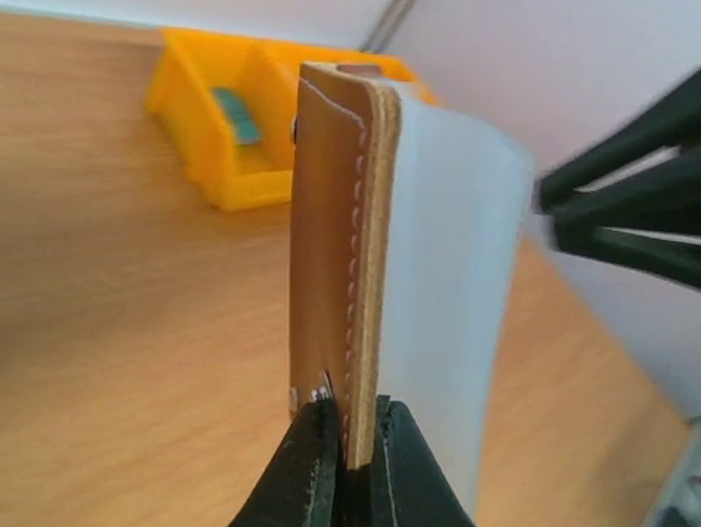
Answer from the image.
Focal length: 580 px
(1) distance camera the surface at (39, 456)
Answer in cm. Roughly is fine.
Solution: 32 cm
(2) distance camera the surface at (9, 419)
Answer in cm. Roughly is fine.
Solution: 32 cm
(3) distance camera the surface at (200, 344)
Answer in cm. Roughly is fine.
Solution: 42 cm
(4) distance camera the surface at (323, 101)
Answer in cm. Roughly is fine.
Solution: 9 cm
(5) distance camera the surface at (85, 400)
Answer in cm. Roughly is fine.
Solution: 35 cm
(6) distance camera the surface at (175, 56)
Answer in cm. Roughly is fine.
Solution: 50 cm
